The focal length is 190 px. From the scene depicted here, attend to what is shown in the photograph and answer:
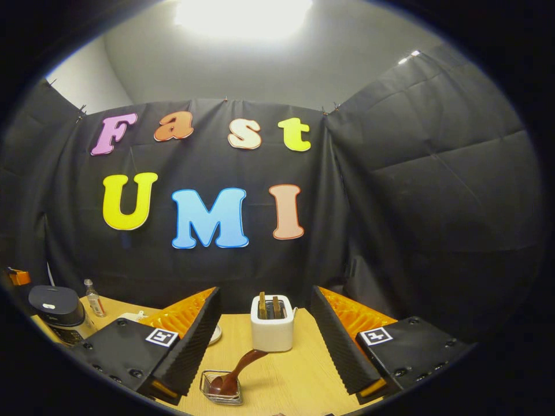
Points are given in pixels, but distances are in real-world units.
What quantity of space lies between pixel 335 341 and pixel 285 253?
2.740 feet

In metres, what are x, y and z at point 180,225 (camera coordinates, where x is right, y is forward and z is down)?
(-0.449, 0.774, 0.089)

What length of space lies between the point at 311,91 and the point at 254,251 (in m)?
2.049

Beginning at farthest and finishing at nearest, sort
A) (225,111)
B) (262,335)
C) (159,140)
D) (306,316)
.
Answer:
1. (225,111)
2. (159,140)
3. (306,316)
4. (262,335)

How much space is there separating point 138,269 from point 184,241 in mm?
307

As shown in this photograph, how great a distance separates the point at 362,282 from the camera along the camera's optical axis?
30.05 inches

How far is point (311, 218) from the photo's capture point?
37.91 inches

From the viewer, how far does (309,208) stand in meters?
0.971

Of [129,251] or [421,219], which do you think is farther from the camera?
[129,251]

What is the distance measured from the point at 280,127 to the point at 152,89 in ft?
6.871

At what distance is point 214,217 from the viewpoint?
2.710ft

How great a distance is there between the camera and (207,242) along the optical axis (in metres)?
0.795

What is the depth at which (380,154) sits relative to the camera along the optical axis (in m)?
0.715

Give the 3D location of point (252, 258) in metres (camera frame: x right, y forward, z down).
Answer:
(-0.115, 0.843, 0.273)

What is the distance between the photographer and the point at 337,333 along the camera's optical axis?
0.077m

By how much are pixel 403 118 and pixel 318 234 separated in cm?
77.3

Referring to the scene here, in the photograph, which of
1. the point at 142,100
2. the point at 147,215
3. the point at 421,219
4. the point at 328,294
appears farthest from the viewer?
the point at 142,100

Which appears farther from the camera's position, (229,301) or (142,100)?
(142,100)

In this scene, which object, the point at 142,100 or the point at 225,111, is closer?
the point at 225,111

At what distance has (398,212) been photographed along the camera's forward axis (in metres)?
0.630

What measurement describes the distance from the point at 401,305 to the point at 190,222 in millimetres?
1025

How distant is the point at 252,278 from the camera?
825 millimetres

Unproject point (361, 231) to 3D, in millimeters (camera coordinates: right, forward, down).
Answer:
(414, 842, 128)
